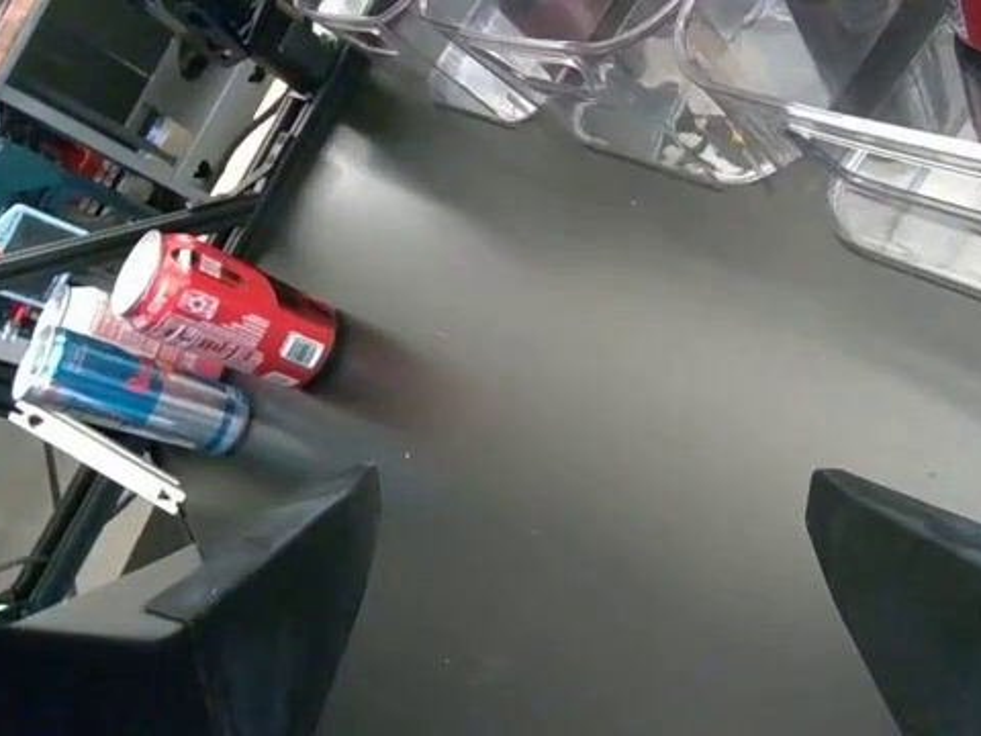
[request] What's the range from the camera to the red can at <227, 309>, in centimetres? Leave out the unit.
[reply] 39.1
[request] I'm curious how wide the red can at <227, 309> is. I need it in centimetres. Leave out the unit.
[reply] 6.2
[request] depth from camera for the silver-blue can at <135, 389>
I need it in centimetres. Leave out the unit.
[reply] 43.8
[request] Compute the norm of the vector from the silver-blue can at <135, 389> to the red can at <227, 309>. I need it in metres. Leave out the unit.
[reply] 0.107
